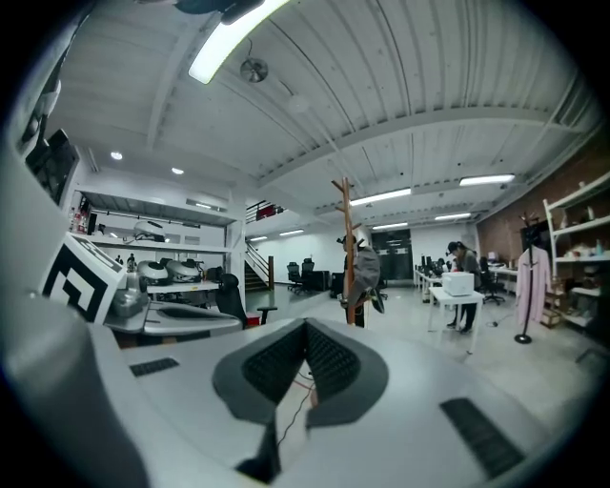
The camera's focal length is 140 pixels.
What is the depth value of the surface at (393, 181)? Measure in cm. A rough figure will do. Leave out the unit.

259

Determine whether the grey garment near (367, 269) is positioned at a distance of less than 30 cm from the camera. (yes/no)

No

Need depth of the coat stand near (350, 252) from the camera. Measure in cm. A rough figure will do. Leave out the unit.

67

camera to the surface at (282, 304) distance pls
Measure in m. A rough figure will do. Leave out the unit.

3.45

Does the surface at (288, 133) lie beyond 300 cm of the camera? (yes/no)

No

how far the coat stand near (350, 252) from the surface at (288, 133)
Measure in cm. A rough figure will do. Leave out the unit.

176

